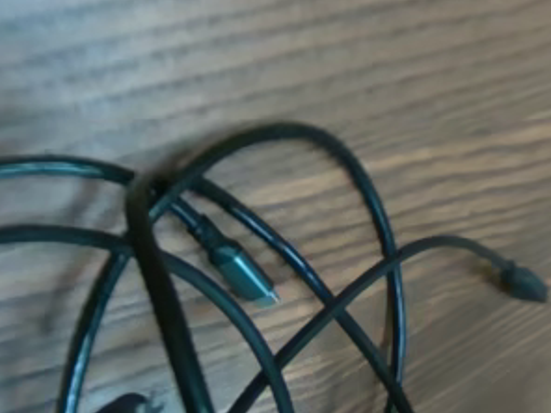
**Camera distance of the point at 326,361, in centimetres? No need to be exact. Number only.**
23

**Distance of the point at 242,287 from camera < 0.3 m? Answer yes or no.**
yes

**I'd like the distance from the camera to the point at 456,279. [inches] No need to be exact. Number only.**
10

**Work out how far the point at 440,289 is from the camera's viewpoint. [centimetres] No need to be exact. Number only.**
25

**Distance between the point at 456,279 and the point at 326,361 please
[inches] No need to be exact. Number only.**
3

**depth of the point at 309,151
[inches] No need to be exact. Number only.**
8

